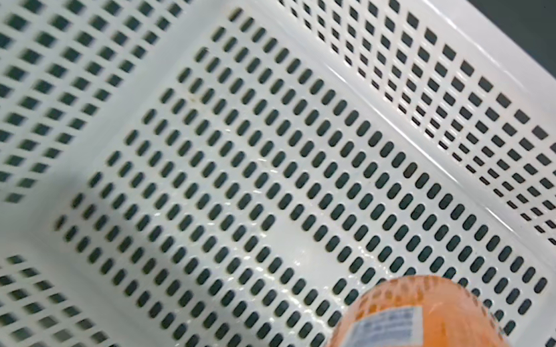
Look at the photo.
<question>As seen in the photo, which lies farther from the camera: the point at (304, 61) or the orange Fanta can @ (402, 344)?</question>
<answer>The farther one is the point at (304, 61).</answer>
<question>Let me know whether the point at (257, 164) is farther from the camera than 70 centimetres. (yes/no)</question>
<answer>No.</answer>
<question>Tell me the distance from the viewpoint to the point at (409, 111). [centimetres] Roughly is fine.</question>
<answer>Depth: 25 centimetres.</answer>
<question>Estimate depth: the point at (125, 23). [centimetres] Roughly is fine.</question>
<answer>It's roughly 27 centimetres from the lens.</answer>
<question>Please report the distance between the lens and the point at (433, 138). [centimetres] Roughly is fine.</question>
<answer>The camera is 24 centimetres from the point at (433, 138).</answer>
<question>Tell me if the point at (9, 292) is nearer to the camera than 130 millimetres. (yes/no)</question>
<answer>No.</answer>
